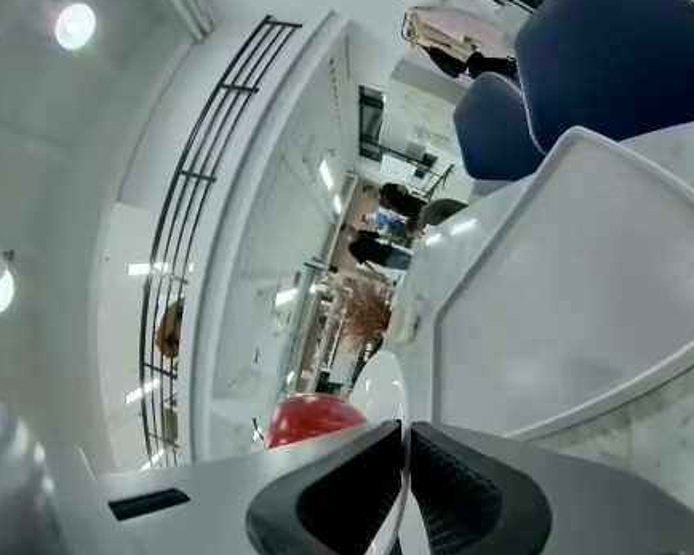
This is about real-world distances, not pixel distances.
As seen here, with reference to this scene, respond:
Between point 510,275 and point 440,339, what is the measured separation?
18.2 cm

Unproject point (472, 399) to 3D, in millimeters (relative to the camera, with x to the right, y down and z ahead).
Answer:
(142, 142, 233)

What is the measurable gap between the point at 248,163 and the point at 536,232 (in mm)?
2991

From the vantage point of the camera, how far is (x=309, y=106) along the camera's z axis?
9.568ft

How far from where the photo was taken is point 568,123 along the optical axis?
30.6 cm

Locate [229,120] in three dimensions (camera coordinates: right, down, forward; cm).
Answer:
(-152.9, -194.6, 279.1)

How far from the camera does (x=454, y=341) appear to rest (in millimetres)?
333

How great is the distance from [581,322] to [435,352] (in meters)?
0.263

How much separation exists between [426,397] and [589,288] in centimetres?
33.3

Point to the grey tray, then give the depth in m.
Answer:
(597, 283), 0.123 m

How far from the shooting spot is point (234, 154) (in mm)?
2559

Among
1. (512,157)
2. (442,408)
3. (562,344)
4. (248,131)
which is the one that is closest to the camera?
(562,344)

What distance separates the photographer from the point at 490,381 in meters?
0.216

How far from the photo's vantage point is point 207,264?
2.691 meters

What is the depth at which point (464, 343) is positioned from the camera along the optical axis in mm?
306

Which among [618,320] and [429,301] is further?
[429,301]

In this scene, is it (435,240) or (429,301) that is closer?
(429,301)

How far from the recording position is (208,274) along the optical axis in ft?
8.907
